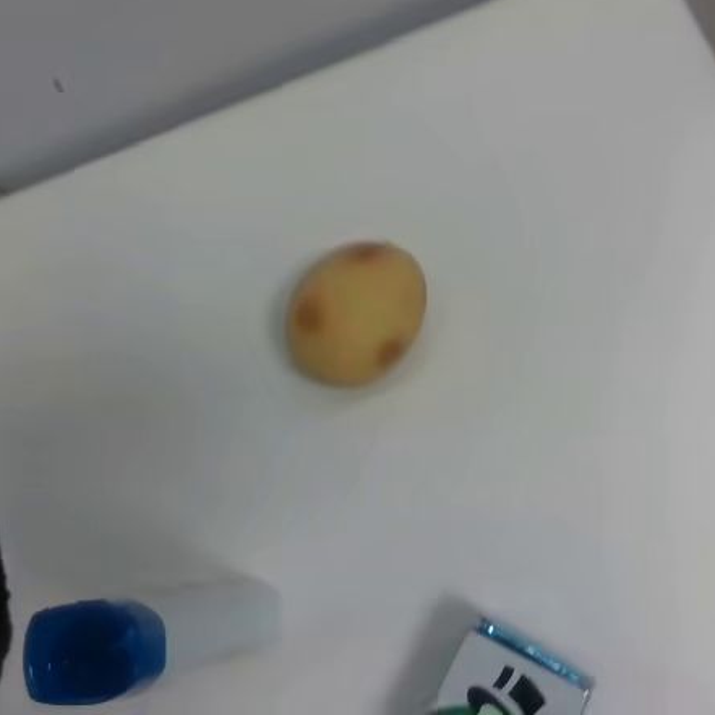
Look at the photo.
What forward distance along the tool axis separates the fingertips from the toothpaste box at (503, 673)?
Approx. 225 mm.

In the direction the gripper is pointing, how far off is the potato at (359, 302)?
About 318 mm along the axis.

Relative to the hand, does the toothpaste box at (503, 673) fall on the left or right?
Pretty sure it's right.

